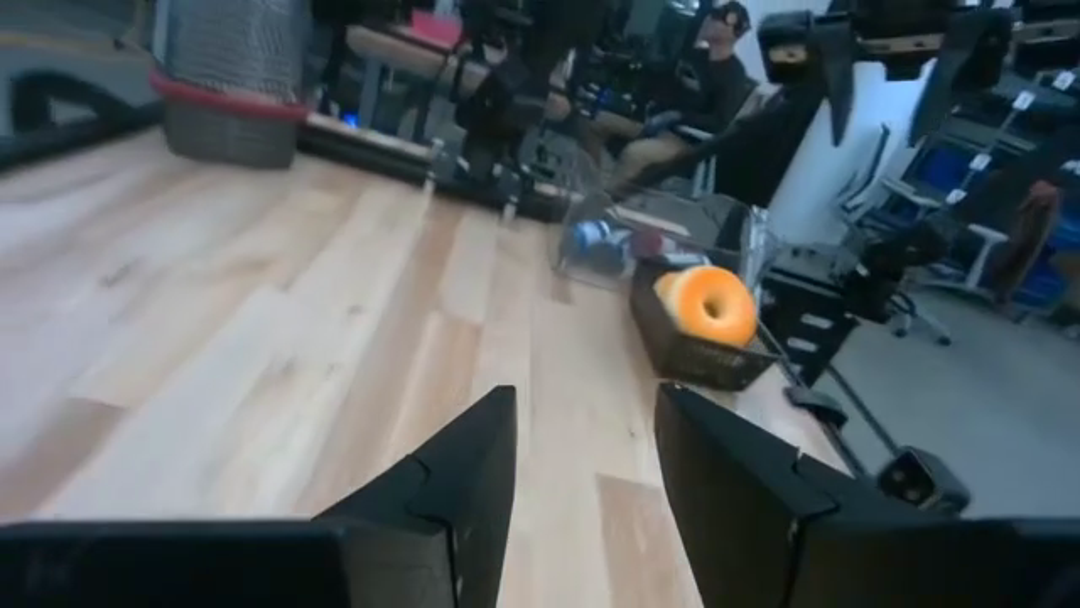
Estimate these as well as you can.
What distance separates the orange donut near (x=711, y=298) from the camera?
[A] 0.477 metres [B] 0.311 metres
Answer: A
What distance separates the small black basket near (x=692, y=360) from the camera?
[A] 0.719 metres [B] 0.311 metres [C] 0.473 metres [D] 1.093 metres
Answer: C
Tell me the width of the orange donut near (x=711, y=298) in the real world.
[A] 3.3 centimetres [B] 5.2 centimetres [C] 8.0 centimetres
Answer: C
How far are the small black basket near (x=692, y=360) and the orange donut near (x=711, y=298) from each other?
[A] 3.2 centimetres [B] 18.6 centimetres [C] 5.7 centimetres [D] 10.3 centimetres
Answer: C
